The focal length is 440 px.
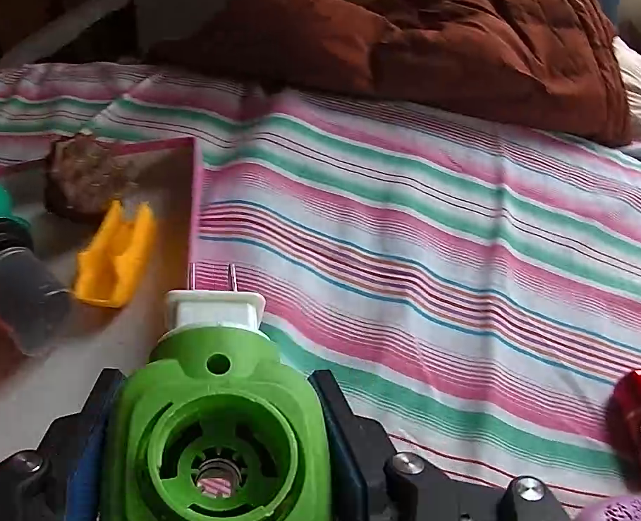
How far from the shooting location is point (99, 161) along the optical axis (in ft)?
0.760

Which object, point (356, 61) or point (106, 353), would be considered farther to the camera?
point (356, 61)

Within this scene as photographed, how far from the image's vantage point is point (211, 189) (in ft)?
0.949

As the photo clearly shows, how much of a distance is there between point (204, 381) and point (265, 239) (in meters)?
0.165

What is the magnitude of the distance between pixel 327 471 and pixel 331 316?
145mm

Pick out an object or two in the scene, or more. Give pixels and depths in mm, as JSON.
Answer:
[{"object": "rust-brown quilt", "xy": [472, 32], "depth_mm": 352}, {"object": "green plastic fitting", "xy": [215, 476], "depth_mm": 84}]

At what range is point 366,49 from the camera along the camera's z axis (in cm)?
36.1

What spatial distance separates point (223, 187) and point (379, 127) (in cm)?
14.8

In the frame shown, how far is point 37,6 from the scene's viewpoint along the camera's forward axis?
990 millimetres

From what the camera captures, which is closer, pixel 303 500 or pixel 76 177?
pixel 303 500

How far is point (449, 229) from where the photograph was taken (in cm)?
28.1

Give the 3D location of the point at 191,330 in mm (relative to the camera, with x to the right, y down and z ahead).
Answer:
(-30, 17, 97)

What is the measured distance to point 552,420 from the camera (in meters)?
0.198

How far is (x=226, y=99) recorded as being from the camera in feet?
1.228

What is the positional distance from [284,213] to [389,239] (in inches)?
2.64

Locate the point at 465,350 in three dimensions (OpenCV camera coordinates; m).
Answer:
(0.079, 0.047, 0.222)

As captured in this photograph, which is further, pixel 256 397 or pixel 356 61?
pixel 356 61

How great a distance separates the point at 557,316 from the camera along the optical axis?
24.2cm
